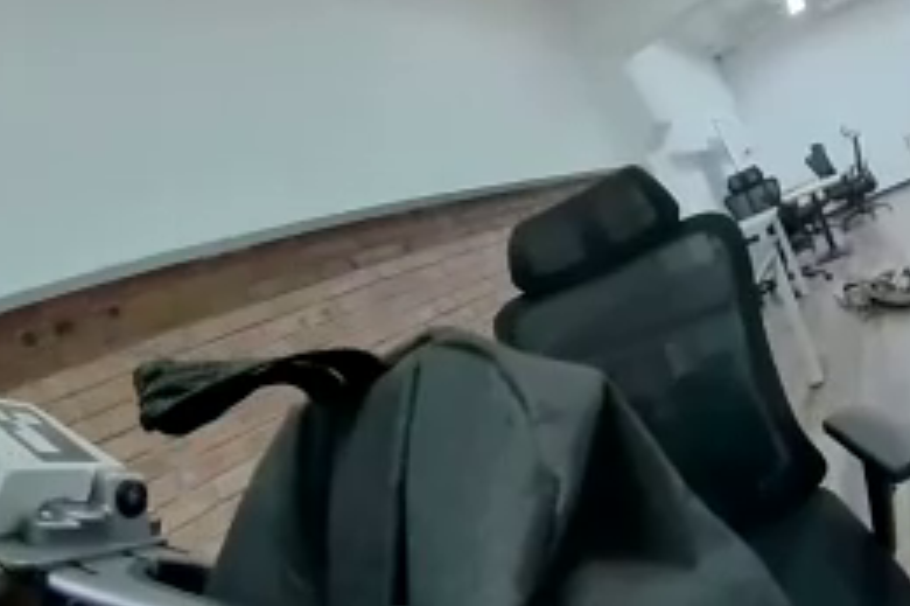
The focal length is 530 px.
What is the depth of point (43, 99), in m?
0.91
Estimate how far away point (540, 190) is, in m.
2.33
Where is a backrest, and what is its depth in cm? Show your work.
Position in the image: (631, 292)
Opposite edges: (535, 216), (810, 439)
Apparent size = √((810 - 535)² + (439 - 216)²) = 354 px
Real size ≈ 68.3 cm
Depth = focal length · real size / apparent size = 530 · 68.3 / 354 = 102.3 cm
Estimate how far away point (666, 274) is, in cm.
97.1
